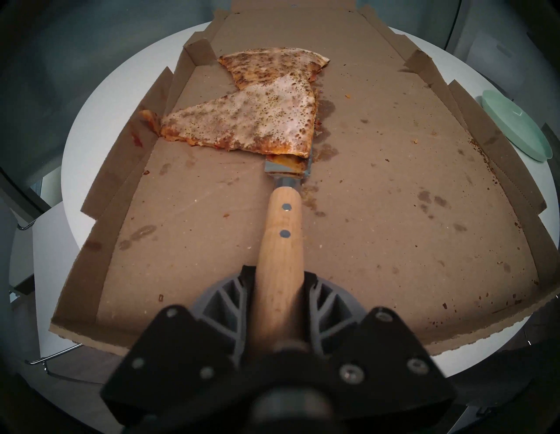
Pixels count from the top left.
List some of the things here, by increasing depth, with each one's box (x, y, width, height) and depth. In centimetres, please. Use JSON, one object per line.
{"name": "cardboard pizza box", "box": [50, 0, 510, 354], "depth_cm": 18.8}
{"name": "pizza slice", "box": [141, 70, 176, 88], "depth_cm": 21.0}
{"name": "pizza slice", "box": [218, 48, 111, 41], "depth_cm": 29.9}

